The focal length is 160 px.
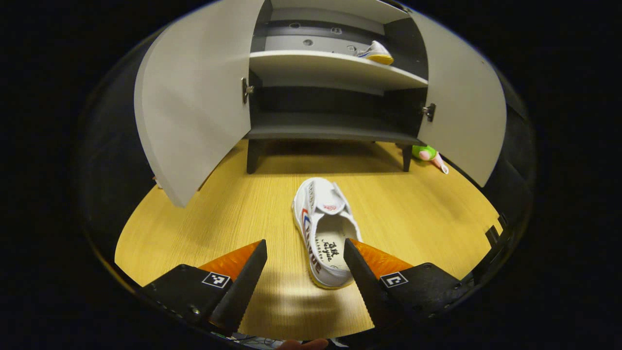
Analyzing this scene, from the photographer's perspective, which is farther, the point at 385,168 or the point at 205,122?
the point at 385,168

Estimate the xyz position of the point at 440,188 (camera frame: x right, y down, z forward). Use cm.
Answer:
(39.3, 3.9, 34.2)

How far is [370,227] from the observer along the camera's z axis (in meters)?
0.246

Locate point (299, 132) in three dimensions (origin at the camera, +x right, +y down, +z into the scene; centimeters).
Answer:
(-2.0, -10.2, 30.2)

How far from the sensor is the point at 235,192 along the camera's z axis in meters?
0.311

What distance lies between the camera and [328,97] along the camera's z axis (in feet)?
1.595

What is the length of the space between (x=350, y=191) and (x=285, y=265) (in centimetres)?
21.7

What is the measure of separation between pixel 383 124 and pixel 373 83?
16.5cm

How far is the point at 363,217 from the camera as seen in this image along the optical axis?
268 mm

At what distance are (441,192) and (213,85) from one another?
0.565 m

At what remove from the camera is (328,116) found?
0.457 m

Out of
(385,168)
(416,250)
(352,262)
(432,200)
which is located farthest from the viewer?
(385,168)

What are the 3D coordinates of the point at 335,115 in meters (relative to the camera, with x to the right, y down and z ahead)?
(0.084, -0.227, 0.469)

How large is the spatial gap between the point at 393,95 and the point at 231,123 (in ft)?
1.732

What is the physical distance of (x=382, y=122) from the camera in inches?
17.96

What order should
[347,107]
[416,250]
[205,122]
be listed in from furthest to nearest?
[347,107]
[416,250]
[205,122]

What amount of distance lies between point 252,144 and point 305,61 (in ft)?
0.832

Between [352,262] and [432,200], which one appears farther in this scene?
[432,200]

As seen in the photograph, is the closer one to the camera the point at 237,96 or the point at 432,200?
the point at 237,96

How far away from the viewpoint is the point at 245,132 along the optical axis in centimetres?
27.2

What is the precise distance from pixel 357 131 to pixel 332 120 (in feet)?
0.342

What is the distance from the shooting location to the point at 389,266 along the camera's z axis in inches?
3.40

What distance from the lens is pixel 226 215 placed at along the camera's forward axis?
0.254 meters
